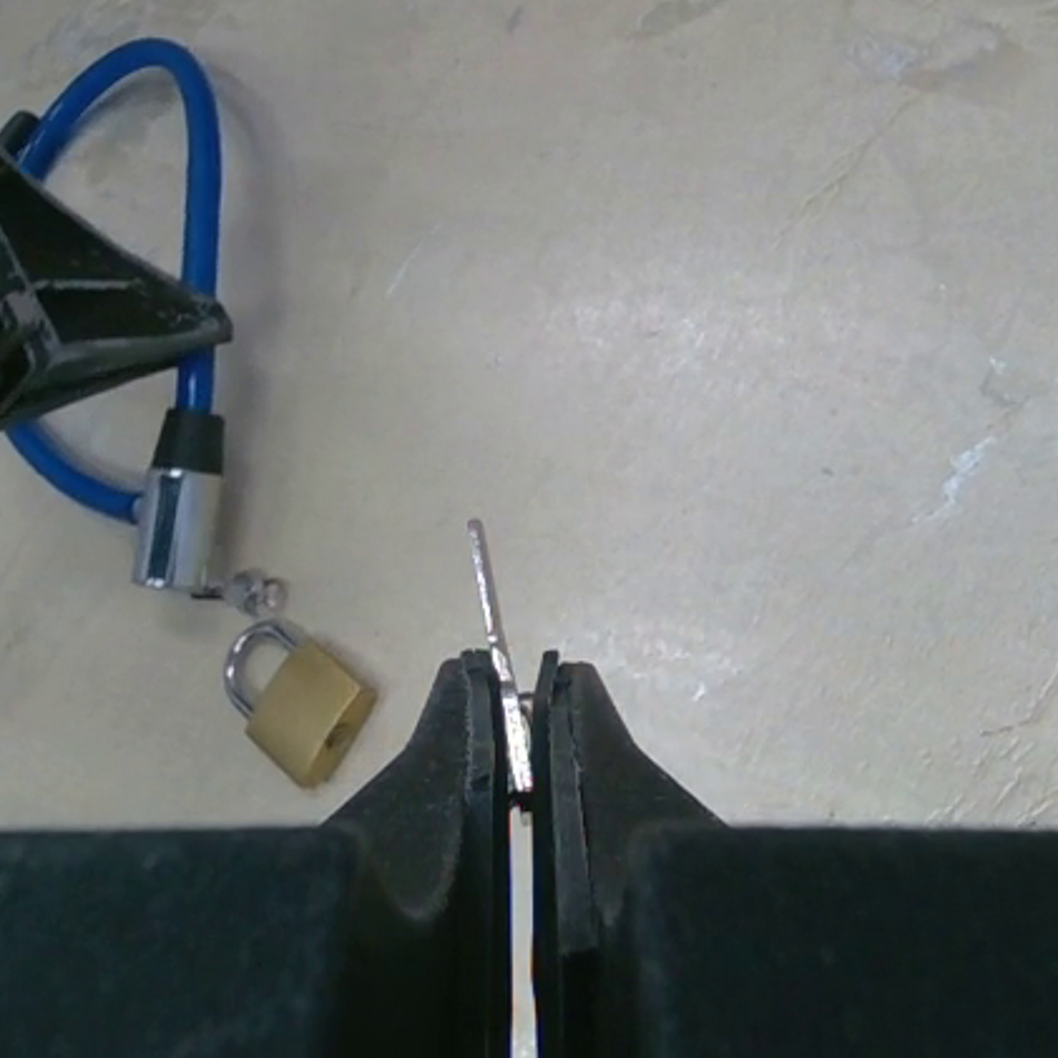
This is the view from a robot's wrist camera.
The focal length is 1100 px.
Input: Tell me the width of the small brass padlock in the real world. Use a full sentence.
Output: A grasp on the small brass padlock requires a jaw opening of about 3.7 centimeters.
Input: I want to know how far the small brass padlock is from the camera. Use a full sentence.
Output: Seen from the camera, the small brass padlock lies at a depth of 34.0 centimeters.
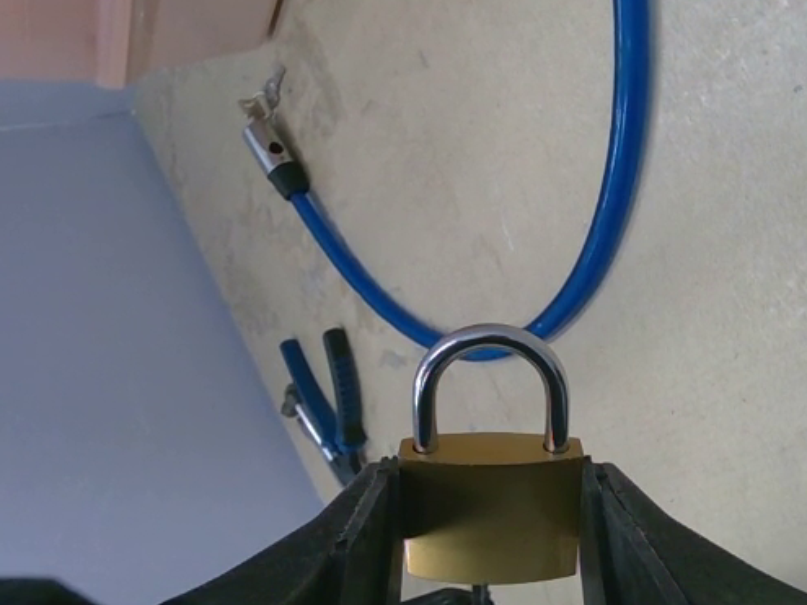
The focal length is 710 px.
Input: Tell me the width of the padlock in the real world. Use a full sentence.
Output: A grasp on the padlock requires a jaw opening of about 3.7 centimeters.
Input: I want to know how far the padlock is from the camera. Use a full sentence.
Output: Seen from the camera, the padlock lies at a depth of 14.0 centimeters.
